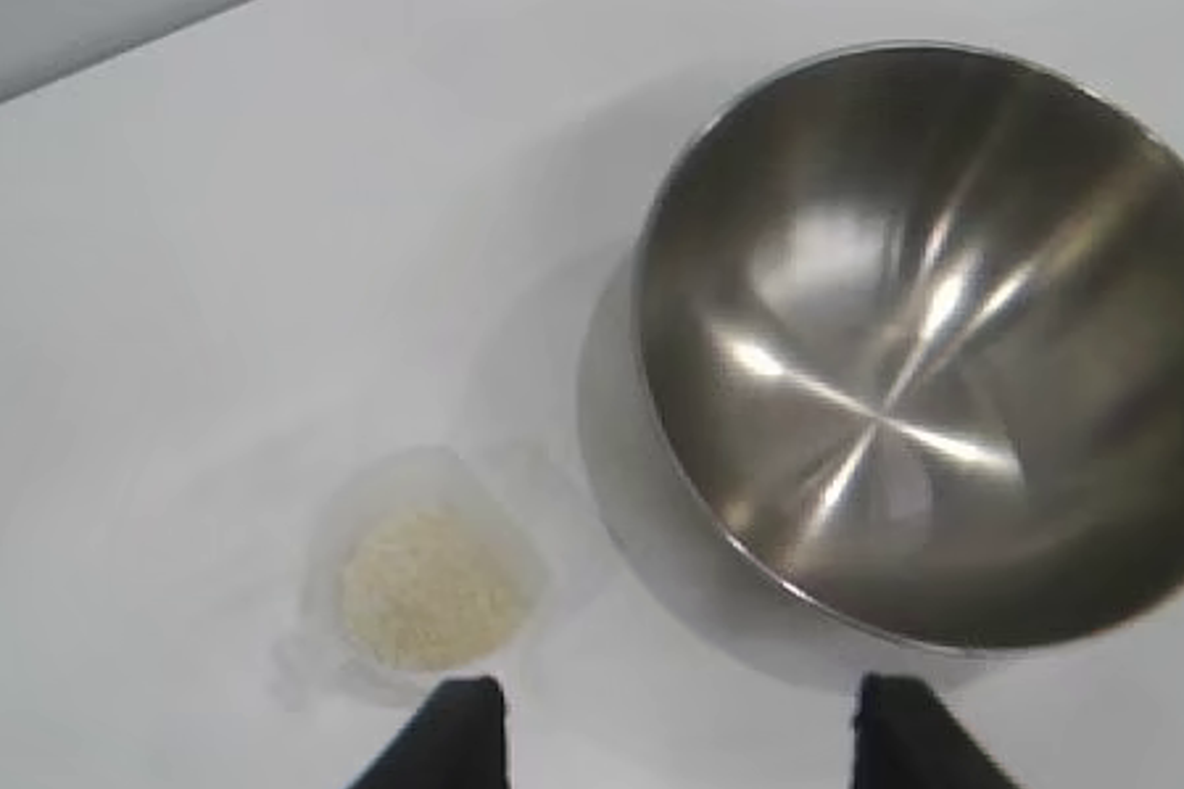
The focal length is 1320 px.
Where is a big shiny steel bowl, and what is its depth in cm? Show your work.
Location: (961, 362)
Opposite edges: (821, 606), (1080, 87)
Size in pixels = √((1080 − 821)² + (606 − 87)²) = 580 px
Actual size ≈ 20.2 cm
Depth = focal length × actual size ÷ size in pixels = 1320 × 20.2 ÷ 580 = 46.0 cm
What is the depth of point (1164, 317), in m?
0.470
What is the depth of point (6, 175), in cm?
47.2
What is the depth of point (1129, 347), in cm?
48.1
